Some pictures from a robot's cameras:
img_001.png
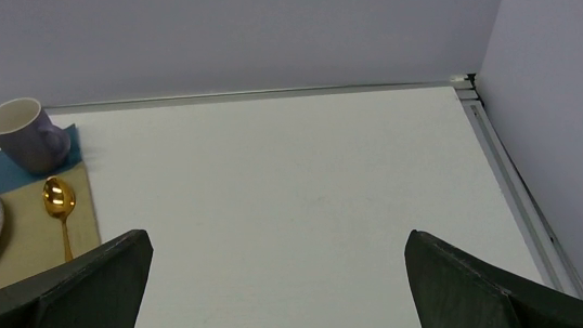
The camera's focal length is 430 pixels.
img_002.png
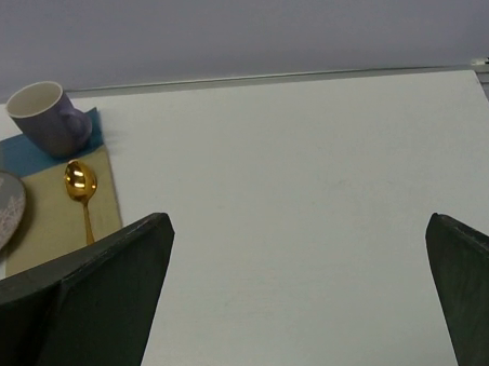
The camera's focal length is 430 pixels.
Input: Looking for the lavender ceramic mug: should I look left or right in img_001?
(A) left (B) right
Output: A
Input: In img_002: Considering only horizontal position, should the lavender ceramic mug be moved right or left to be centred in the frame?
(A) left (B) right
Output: B
